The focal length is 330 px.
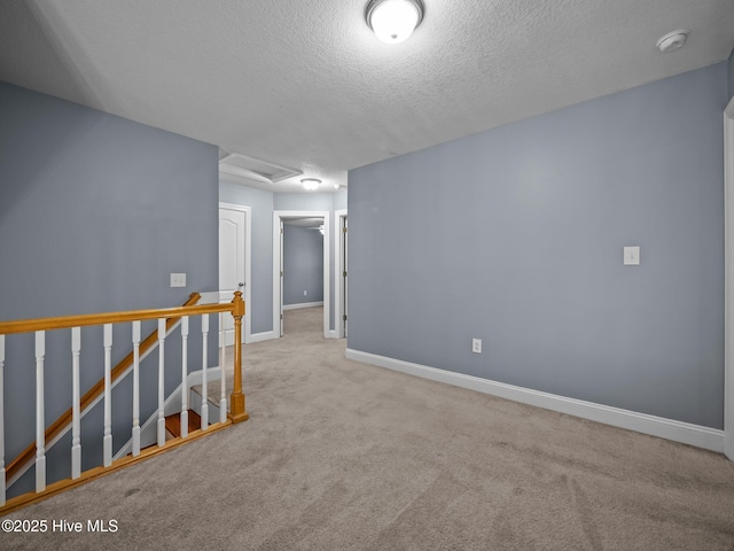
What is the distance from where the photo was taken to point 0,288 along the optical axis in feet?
7.30

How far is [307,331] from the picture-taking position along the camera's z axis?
236 inches

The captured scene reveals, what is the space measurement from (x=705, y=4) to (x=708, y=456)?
245cm

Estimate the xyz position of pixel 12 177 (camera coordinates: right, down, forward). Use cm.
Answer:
(-247, -68, 227)

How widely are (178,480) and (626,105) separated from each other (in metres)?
3.71

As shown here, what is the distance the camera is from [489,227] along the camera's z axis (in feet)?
9.77

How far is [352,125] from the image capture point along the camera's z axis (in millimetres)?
2891

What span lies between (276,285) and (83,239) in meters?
2.90

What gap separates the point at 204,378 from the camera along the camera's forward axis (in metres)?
2.23

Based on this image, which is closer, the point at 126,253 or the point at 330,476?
the point at 330,476

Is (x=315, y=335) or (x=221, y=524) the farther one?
(x=315, y=335)

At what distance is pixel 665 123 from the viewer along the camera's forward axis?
2178 mm

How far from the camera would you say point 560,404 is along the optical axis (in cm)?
256

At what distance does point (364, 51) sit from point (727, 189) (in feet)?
7.58

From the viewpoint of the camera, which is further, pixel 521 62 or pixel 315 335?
pixel 315 335

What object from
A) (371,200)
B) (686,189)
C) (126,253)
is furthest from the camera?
(371,200)

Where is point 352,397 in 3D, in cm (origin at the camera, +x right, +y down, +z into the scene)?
(-13, 107, 287)

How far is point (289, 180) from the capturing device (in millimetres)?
4617

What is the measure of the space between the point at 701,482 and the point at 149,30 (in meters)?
3.80

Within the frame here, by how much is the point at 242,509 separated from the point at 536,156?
3.11 metres

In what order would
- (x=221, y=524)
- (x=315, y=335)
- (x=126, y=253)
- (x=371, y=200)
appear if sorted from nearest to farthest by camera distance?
(x=221, y=524), (x=126, y=253), (x=371, y=200), (x=315, y=335)

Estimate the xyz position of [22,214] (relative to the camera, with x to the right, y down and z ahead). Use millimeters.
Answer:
(-2444, -435, 2312)

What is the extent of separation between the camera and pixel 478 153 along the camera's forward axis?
9.93ft
